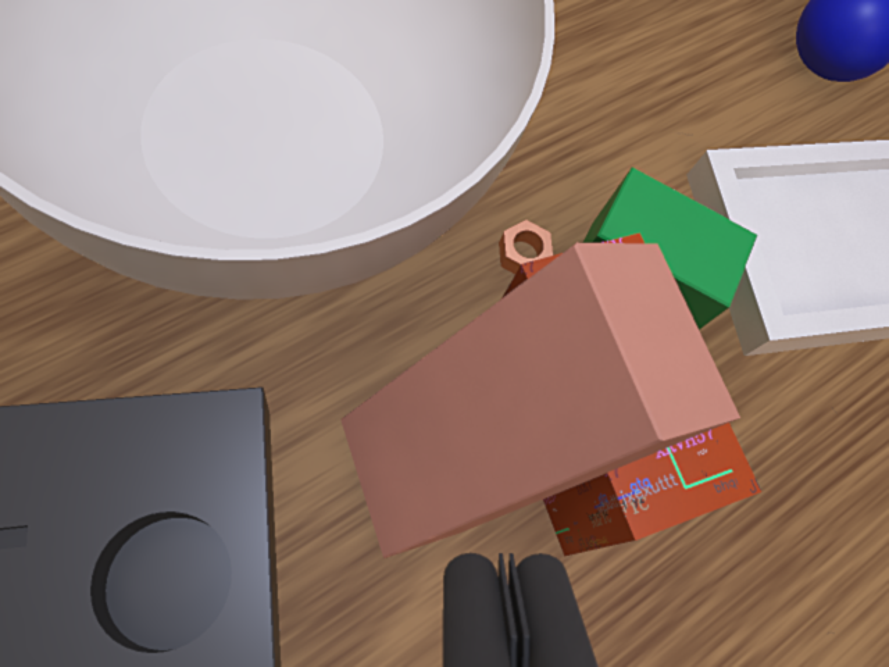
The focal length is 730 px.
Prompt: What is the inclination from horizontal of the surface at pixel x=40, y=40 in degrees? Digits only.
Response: 55

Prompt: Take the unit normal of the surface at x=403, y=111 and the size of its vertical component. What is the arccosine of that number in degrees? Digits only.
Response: 35

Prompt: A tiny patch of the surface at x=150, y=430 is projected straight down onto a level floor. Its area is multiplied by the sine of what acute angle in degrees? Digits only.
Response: 90

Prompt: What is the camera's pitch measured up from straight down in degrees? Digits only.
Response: 23

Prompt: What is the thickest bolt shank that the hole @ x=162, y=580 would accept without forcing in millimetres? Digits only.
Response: 32

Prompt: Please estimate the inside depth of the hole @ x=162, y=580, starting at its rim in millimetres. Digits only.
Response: 14

